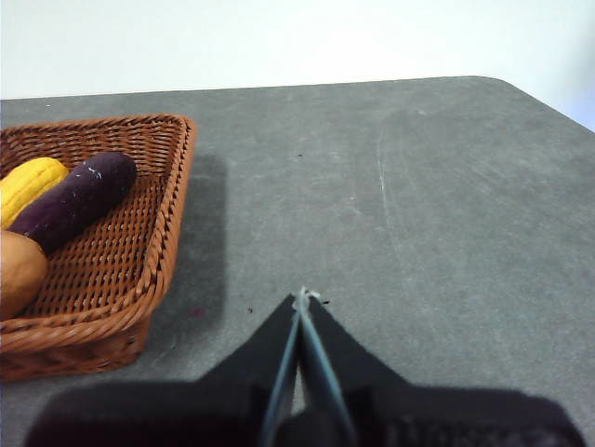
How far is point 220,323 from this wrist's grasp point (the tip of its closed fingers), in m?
0.160

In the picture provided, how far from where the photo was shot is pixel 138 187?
0.404 m

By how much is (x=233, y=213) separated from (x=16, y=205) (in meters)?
0.167

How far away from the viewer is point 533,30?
69.7cm

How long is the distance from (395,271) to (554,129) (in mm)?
361

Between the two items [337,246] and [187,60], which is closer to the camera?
[337,246]

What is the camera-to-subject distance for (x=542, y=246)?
340 mm

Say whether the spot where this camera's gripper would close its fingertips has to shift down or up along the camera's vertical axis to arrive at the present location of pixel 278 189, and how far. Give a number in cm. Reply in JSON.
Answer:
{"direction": "up", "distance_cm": 5.9}

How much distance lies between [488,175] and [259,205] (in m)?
0.239

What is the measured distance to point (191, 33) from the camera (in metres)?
0.647

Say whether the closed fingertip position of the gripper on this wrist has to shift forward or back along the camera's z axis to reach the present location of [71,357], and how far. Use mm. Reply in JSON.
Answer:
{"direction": "forward", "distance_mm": 90}

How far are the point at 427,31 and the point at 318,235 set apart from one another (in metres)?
0.490

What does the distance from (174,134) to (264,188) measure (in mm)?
101

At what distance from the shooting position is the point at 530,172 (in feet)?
1.449

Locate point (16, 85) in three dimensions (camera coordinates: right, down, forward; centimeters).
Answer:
(-45.6, -21.6, 66.2)

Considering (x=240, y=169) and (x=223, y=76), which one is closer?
(x=240, y=169)

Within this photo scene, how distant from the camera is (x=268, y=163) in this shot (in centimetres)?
47.1

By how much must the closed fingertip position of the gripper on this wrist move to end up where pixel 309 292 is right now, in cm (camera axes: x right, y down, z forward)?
(0.3, 2.5, 16.6)

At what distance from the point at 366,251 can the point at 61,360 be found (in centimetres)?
21.8

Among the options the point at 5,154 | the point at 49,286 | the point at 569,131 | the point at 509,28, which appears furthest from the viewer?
the point at 509,28

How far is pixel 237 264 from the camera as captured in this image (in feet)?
1.075

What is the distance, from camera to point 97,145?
1.340 ft

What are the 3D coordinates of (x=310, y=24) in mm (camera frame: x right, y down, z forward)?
(8, -308, 657)

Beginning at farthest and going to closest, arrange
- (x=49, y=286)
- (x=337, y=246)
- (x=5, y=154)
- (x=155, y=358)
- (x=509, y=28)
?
(x=509, y=28), (x=5, y=154), (x=337, y=246), (x=49, y=286), (x=155, y=358)

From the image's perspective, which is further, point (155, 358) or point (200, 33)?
point (200, 33)

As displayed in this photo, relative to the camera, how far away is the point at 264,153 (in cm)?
49.2

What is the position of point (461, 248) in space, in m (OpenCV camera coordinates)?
(0.127, 0.021, 0.341)
